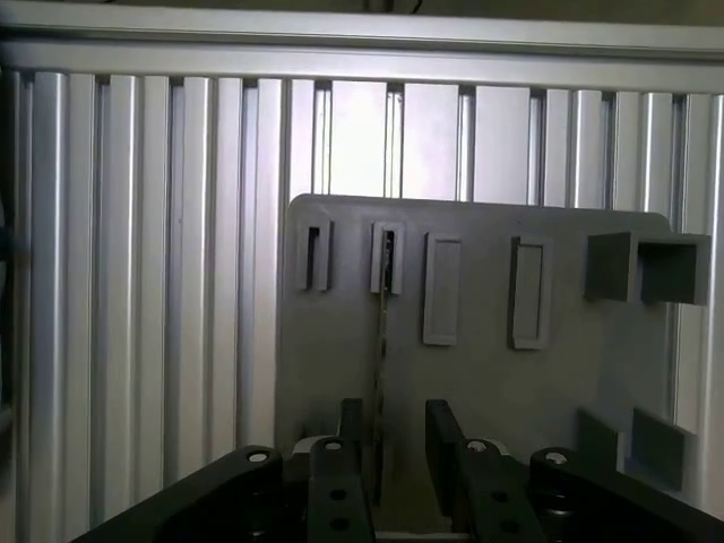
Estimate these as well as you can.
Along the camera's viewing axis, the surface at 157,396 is 0.243 meters out.
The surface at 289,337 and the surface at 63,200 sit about 0.145 meters from each other.
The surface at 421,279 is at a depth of 0.236 meters.
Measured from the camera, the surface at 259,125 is 0.243 meters away.
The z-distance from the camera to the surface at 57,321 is 0.242 meters.
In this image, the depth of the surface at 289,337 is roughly 0.238 meters.
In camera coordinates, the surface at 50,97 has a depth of 0.240 meters.
